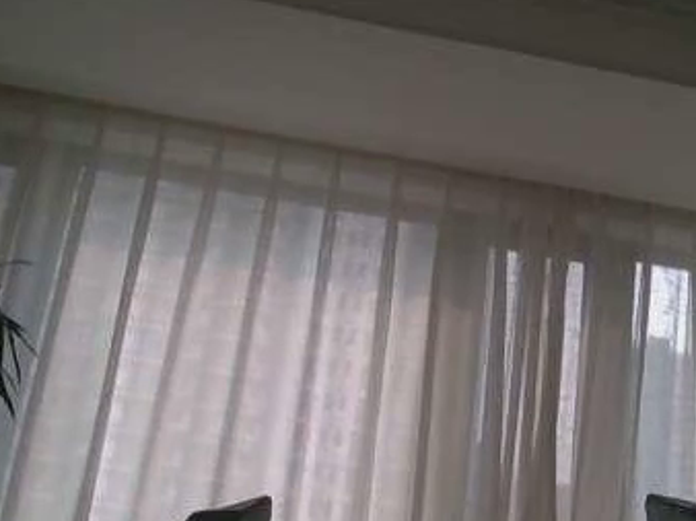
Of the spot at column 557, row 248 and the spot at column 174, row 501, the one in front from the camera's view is the spot at column 174, row 501.
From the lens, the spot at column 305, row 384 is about 8 feet away.
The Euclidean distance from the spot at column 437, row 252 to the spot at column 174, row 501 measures 4 feet.
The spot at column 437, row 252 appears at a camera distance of 9 feet.
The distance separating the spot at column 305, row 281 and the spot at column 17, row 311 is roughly 3 feet.
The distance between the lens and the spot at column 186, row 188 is 9 feet.
